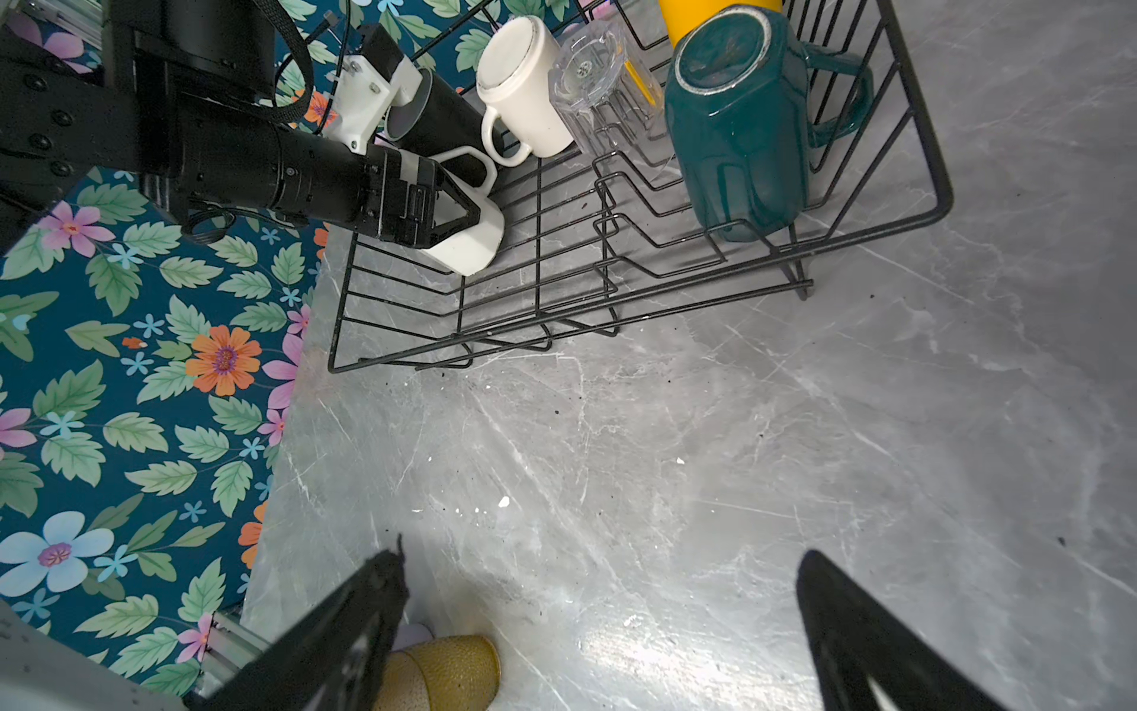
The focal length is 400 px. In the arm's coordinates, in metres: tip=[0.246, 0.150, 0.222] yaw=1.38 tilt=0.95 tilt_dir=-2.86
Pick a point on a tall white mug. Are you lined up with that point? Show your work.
Tall white mug: pixel (519, 55)
Where the gripper would land if it went straight down: (764, 521)
Error right in the image ~ -0.126 m
Error up in the image ~ 0.352 m
Image right, in the arm's axes = (cos(yaw), sin(yaw)) = (cos(1.38), sin(1.38)) = (0.190, 0.982)
Image up, in the arm's axes = (-sin(yaw), cos(yaw)) = (-0.982, 0.190)
Move = error right * image right + error up * image up = -0.126 * (0.190, 0.982) + 0.352 * (-0.982, 0.190) = (-0.370, -0.057) m
Target = tip + move = (0.246, 0.150) + (-0.370, -0.057) = (-0.124, 0.093) m
Distance to move = sqrt((-0.370)**2 + (-0.057)**2) = 0.374 m
Lined up (within 0.02 m)? 0.374 >= 0.02, so no
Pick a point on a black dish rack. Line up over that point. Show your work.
Black dish rack: pixel (610, 258)
Where the gripper would land if it went straight down: (764, 521)
Error right in the image ~ -0.104 m
Error up in the image ~ 0.214 m
Image right, in the arm's axes = (cos(yaw), sin(yaw)) = (cos(1.38), sin(1.38)) = (0.190, 0.982)
Image up, in the arm's axes = (-sin(yaw), cos(yaw)) = (-0.982, 0.190)
Move = error right * image right + error up * image up = -0.104 * (0.190, 0.982) + 0.214 * (-0.982, 0.190) = (-0.230, -0.061) m
Target = tip + move = (0.246, 0.150) + (-0.230, -0.061) = (0.016, 0.089) m
Distance to move = sqrt((-0.230)**2 + (-0.061)**2) = 0.238 m
Lined up to begin with (within 0.02 m)? 0.238 >= 0.02, so no
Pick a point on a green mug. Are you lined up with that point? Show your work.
Green mug: pixel (744, 131)
Where the gripper would land if it went straight down: (764, 521)
Error right in the image ~ 0.040 m (as if seen from straight overhead; perspective puts the point's pixel left of the landing spot)
Error up in the image ~ 0.178 m
Image right, in the arm's axes = (cos(yaw), sin(yaw)) = (cos(1.38), sin(1.38)) = (0.190, 0.982)
Image up, in the arm's axes = (-sin(yaw), cos(yaw)) = (-0.982, 0.190)
Move = error right * image right + error up * image up = 0.040 * (0.190, 0.982) + 0.178 * (-0.982, 0.190) = (-0.167, 0.073) m
Target = tip + move = (0.246, 0.150) + (-0.167, 0.073) = (0.079, 0.223) m
Distance to move = sqrt((-0.167)**2 + 0.073**2) = 0.182 m
Lined up (within 0.02 m)? 0.182 >= 0.02, so no
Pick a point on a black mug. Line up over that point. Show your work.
Black mug: pixel (436, 124)
Where the gripper would land if it went straight down: (764, 521)
Error right in the image ~ -0.233 m
Error up in the image ~ 0.340 m
Image right, in the arm's axes = (cos(yaw), sin(yaw)) = (cos(1.38), sin(1.38)) = (0.190, 0.982)
Image up, in the arm's axes = (-sin(yaw), cos(yaw)) = (-0.982, 0.190)
Move = error right * image right + error up * image up = -0.233 * (0.190, 0.982) + 0.340 * (-0.982, 0.190) = (-0.378, -0.164) m
Target = tip + move = (0.246, 0.150) + (-0.378, -0.164) = (-0.132, -0.014) m
Distance to move = sqrt((-0.378)**2 + (-0.164)**2) = 0.412 m
Lined up to begin with (within 0.02 m)? 0.412 >= 0.02, so no
